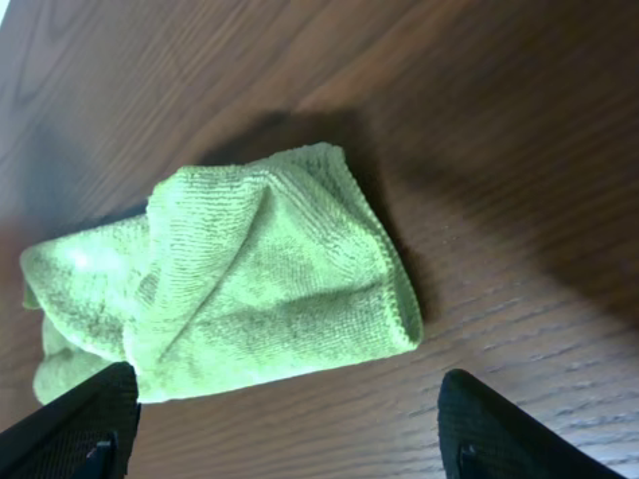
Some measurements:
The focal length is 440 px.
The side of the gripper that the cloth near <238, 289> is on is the left.
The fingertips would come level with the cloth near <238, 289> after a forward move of 3.8 inches.
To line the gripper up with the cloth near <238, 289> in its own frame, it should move 0.9 inches left and 1.2 inches down.
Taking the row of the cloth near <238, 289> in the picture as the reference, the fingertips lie below it.
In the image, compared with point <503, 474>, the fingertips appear higher.
